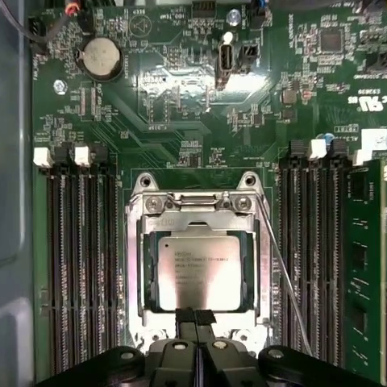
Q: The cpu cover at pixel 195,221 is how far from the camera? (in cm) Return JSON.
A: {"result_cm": 16.5}
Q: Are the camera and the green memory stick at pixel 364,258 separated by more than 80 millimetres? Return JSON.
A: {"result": true}
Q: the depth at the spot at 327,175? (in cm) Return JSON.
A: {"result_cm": 16.8}
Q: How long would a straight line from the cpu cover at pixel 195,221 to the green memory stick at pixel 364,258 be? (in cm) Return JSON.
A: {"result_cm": 8.2}
